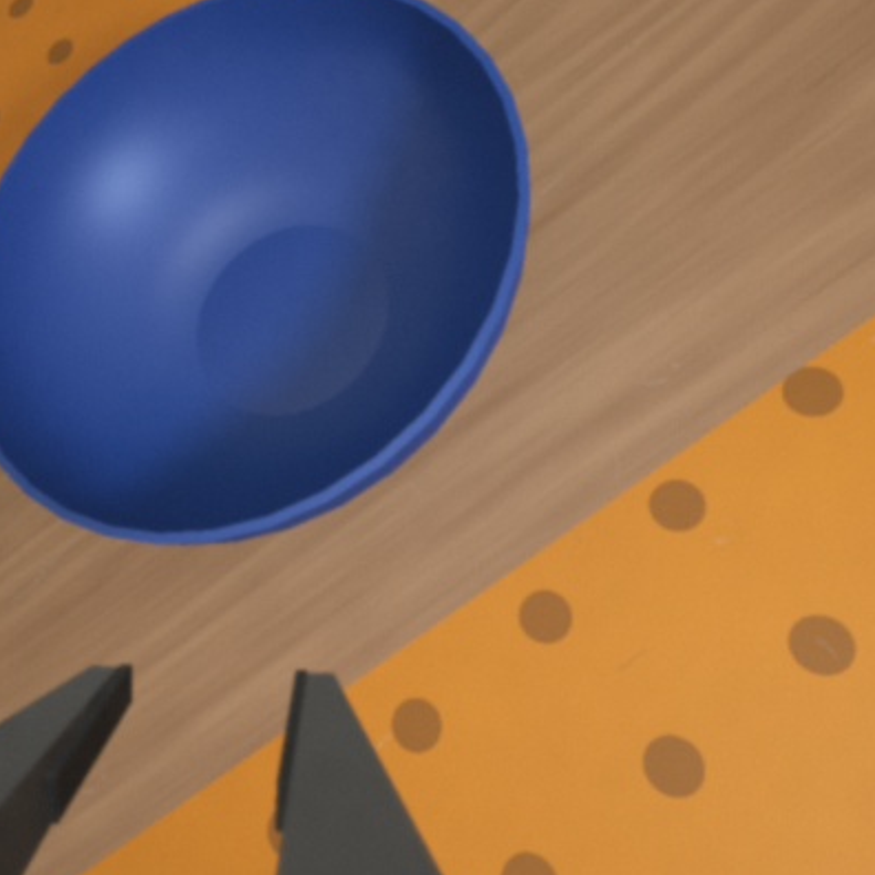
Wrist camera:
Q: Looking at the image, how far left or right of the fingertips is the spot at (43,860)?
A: 8.1 cm left
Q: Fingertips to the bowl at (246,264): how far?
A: roughly 21.0 cm
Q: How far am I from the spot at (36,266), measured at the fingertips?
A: roughly 21.4 cm
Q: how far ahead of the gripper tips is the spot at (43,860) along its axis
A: roughly 12.4 cm
